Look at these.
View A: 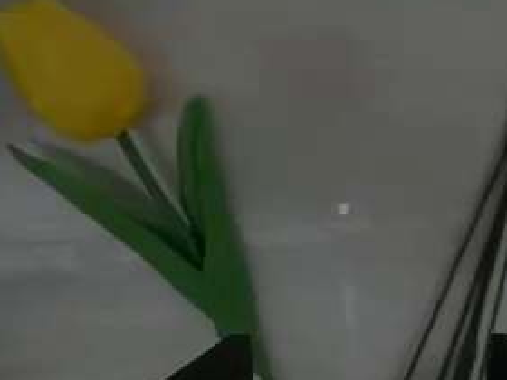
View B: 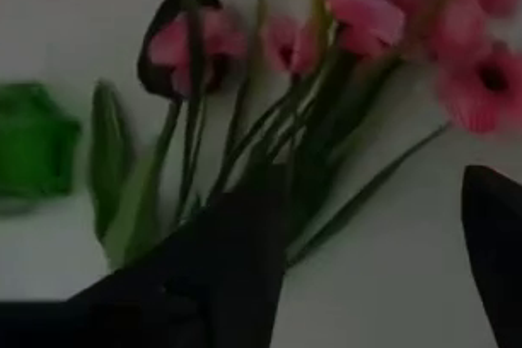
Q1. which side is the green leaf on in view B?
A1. left

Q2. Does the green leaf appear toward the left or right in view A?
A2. left

